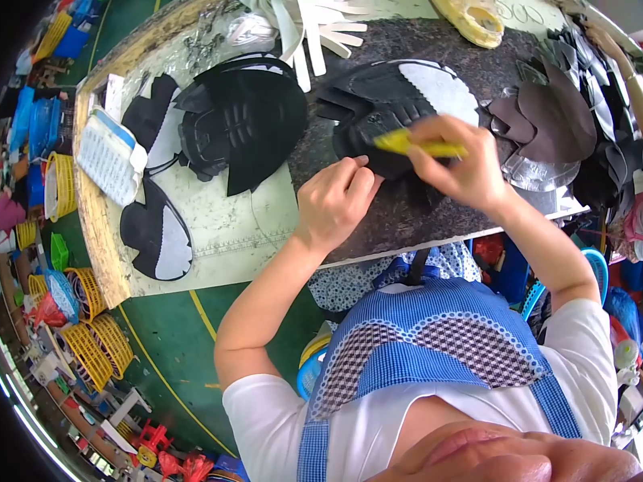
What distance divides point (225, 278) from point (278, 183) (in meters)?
0.189

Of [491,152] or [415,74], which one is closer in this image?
[491,152]

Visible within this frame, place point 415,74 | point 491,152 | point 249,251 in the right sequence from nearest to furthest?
point 491,152, point 415,74, point 249,251

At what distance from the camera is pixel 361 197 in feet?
0.829

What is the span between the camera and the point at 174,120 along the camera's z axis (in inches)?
13.05

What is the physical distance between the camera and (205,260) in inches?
15.93

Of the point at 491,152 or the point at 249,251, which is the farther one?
the point at 249,251

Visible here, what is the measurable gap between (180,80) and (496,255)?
1.103 meters

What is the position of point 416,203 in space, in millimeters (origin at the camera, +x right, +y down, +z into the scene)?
(131, -53, 322)

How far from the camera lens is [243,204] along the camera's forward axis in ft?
1.223

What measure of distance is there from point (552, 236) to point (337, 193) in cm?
27.4

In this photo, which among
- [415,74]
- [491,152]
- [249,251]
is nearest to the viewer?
[491,152]

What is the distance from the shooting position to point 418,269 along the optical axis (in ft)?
1.352

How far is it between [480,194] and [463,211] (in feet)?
0.356

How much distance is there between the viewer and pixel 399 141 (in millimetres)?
264

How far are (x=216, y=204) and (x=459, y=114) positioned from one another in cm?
38.8

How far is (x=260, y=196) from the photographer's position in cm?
36.7

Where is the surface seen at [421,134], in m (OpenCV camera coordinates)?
(0.101, -0.112, 0.226)

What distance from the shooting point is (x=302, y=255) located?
308mm

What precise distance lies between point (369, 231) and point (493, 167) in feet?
0.614

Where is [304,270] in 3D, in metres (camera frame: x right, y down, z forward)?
(-0.022, 0.038, 0.321)

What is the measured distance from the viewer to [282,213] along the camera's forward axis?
14.52 inches
